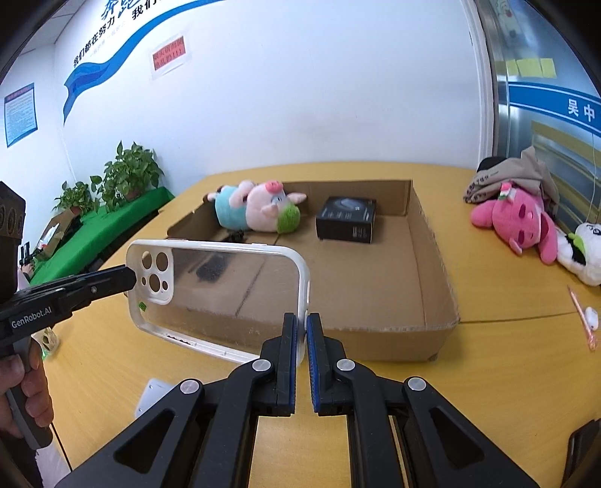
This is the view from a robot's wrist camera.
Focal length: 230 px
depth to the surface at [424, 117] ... 68.4cm
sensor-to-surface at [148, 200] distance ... 108.5cm
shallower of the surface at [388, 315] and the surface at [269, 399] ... the surface at [269, 399]
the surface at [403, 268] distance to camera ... 33.5cm
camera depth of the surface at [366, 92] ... 69.1cm
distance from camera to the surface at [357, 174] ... 74.0cm
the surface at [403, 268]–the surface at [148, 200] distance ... 130.5cm
